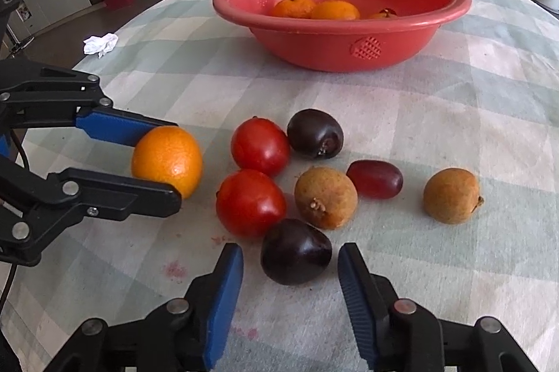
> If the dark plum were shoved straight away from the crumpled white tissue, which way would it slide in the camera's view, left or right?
right
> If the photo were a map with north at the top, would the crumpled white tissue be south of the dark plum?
no
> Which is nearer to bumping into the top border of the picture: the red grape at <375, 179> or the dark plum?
the red grape
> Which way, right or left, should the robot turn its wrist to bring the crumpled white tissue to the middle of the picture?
left
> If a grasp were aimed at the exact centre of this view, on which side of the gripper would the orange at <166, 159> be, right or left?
left
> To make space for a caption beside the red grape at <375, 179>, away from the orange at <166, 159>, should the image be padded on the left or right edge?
right
